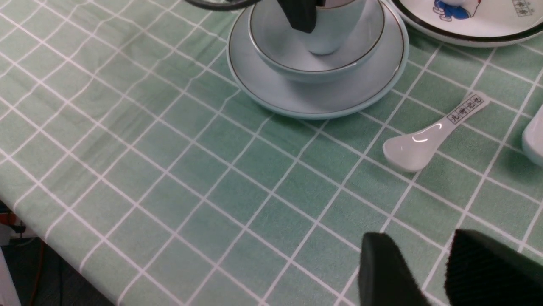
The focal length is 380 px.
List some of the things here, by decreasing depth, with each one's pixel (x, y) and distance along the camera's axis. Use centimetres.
1. white plate with black rim: [472, 23]; 40.7 cm
2. green checkered tablecloth: [130, 143]; 38.3 cm
3. light blue plate: [361, 89]; 37.2 cm
4. white ceramic spoon: [411, 152]; 33.7 cm

